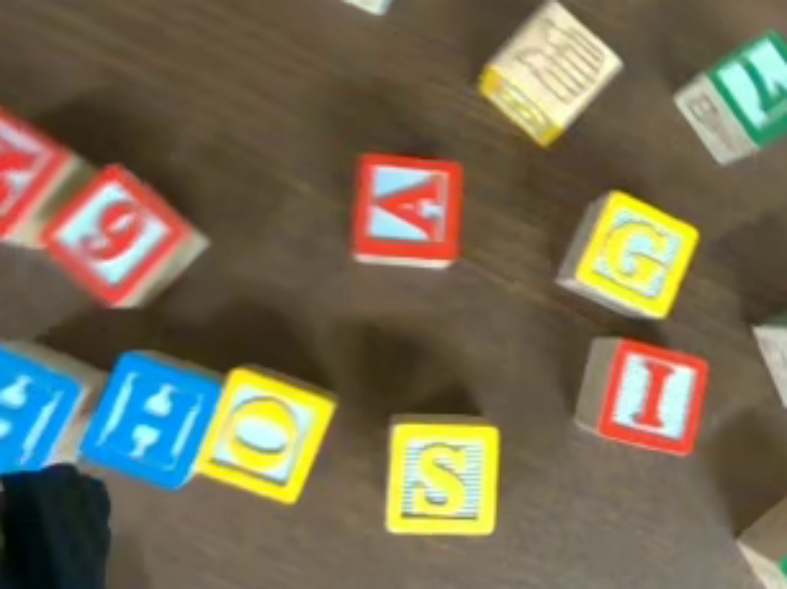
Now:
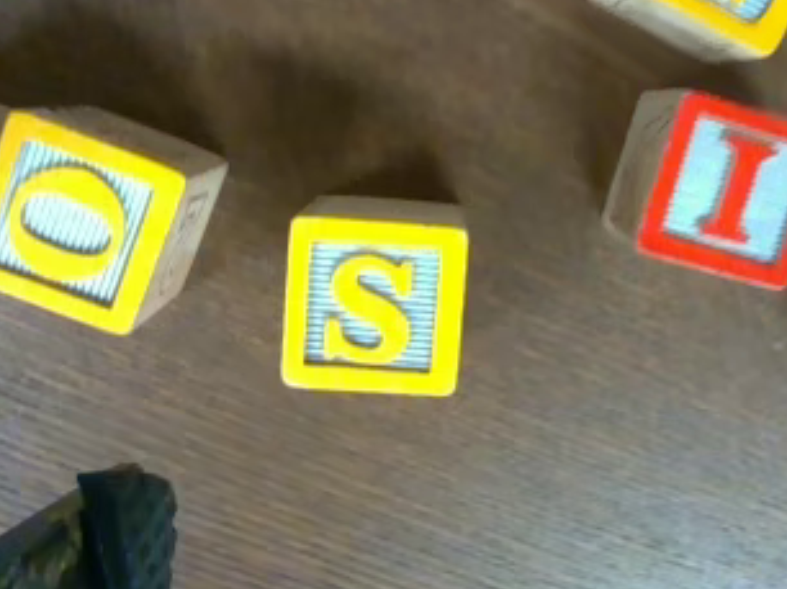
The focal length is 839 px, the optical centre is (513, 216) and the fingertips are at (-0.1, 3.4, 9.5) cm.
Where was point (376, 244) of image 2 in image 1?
[443, 438]
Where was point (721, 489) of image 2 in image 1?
out of view
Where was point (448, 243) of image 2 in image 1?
[486, 435]
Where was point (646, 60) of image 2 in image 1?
[594, 317]
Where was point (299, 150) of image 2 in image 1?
[382, 386]
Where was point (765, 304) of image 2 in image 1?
[681, 471]
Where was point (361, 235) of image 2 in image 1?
[434, 433]
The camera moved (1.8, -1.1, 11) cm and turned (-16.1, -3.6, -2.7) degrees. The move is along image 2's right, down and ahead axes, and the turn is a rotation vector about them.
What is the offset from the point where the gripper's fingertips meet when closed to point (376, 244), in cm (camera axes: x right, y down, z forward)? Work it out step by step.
Match in image 1: (443, 438)
Lens distortion: small
Corrected for the turn = (443, 438) rotated by (16.1, 3.6, 2.7) degrees = (493, 195)
Shift in x = 493 - 376 = 117 px
Pixels from centre = 493 - 513 = -20 px
Depth = (focal length * move right - pixels from centre * move ahead) / shift = (839 * 1.8 - (-20) * 11) / 117 = (1510.2 - (-220)) / 117 = 1730.2 / 117 = 14.8 cm
Right of the camera = (x - centre x) * depth / focal length = (376 - 513) * 14.8 / 839 = -2.4 cm
Down from the camera = (y - centre y) * depth / focal length = (244 - 216) * 14.8 / 839 = 0.5 cm
From the fingertips = (right, down, depth) - fingertips = (-2.4, 0.5, 14.8) - (-0.1, 3.4, 9.5) = (-2.3, -2.9, 5.3) cm
Between the fingers? no
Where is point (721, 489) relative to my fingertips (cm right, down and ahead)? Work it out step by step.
Match in image 1: out of view, so can't triangulate
Depth: about 19.3 cm
Right of the camera = (x - centre x) * depth / focal length = (721 - 513) * 19.3 / 839 = 4.8 cm
Down from the camera = (y - centre y) * depth / focal length = (489 - 216) * 19.3 / 839 = 6.3 cm
From the fingertips = (right, down, depth) - fingertips = (4.8, 6.3, 19.3) - (-0.1, 3.4, 9.5) = (4.9, 2.9, 9.8) cm
Between the fingers? no
